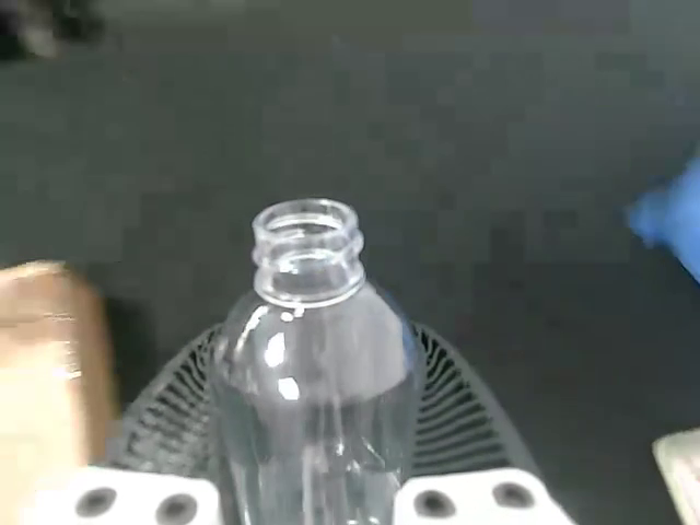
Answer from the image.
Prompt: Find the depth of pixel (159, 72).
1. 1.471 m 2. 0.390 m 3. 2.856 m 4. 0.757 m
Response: 2.

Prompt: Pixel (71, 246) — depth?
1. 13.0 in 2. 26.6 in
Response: 1.

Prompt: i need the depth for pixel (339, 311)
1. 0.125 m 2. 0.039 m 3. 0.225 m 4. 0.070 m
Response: 1.

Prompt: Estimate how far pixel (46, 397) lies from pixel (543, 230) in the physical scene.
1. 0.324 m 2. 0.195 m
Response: 1.

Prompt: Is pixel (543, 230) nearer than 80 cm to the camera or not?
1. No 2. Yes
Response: 2.

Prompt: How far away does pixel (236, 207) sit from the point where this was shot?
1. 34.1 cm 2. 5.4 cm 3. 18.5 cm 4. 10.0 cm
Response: 1.

